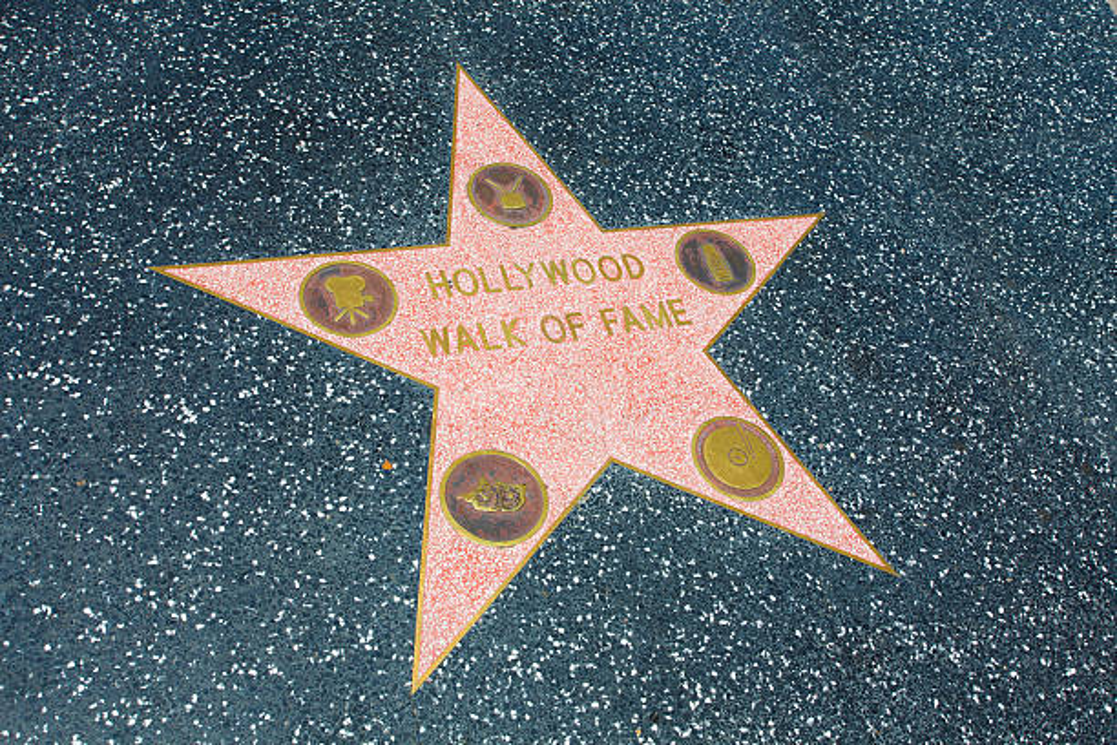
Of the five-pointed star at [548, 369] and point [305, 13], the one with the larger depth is point [305, 13].
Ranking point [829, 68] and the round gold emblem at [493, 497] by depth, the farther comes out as point [829, 68].
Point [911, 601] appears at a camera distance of 108.4 cm.
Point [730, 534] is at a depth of 109.0 cm.
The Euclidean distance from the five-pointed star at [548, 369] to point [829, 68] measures 63.7 cm.
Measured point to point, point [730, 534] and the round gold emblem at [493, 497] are 24.0 cm apart.
